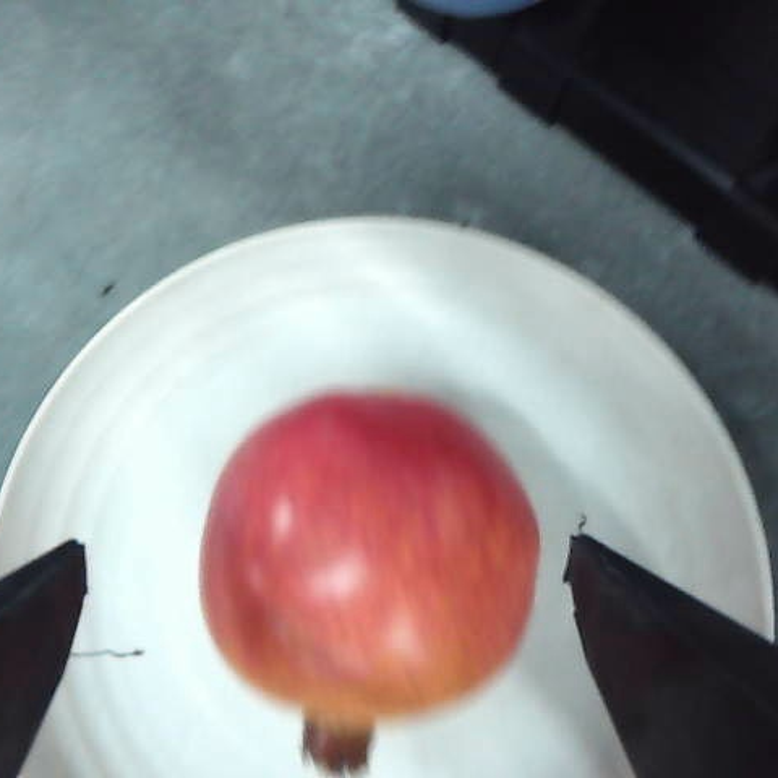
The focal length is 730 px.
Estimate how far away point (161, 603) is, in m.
0.210
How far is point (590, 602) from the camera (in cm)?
11.6
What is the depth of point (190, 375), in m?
0.224
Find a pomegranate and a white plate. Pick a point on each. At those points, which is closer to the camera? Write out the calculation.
Pomegranate: pixel (365, 550), depth ~ 14.4 cm
White plate: pixel (120, 440), depth ~ 21.9 cm
Depths: 14.4 < 21.9
Closer to the camera: pomegranate
